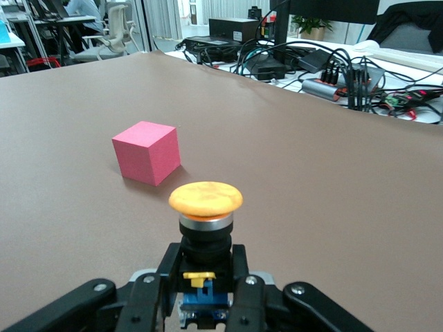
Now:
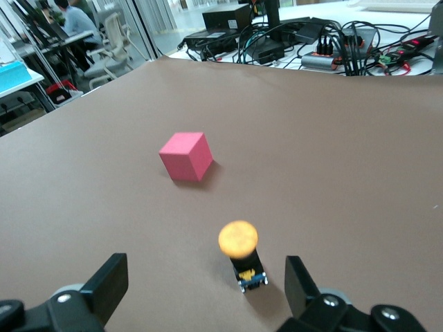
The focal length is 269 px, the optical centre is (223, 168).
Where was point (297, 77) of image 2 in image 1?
[296, 98]
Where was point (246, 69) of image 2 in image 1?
[241, 80]
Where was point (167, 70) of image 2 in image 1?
[158, 64]
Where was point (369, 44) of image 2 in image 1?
[375, 84]
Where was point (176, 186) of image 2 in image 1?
[125, 186]
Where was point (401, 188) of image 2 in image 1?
[410, 248]
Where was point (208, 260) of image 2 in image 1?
hidden
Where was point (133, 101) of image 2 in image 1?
[110, 84]
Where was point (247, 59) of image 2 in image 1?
[245, 72]
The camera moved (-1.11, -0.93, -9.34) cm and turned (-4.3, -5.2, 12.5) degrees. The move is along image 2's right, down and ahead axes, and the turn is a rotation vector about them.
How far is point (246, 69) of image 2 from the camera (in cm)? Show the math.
Match in image 1: (241, 80)
Lens distortion: small
Without the rotation = (241, 80) rotated by (4.3, 5.2, -12.5) degrees = (244, 52)
Shift in y = 52 - 69 = -17 px
Pixels from centre = 52 - 168 = -116 px
Depth = (focal length * move down - pixels from centre * move ahead) / shift = (269 * (-0.93) - (-116) * (-9.34)) / (-17) = (-250.17 - 1083.44) / (-17) = -1333.61 / (-17) = 78.4 cm
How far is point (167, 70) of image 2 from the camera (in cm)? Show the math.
Match in image 1: (158, 64)
Lens distortion: small
Without the rotation = (158, 64) rotated by (4.3, 5.2, -12.5) degrees = (158, 57)
Shift in y = 57 - 70 = -13 px
Pixels from centre = 57 - 168 = -111 px
Depth = (focal length * move down - pixels from centre * move ahead) / shift = (269 * (-0.93) - (-111) * (-9.34)) / (-13) = (-250.17 - 1036.74) / (-13) = -1286.91 / (-13) = 99.0 cm
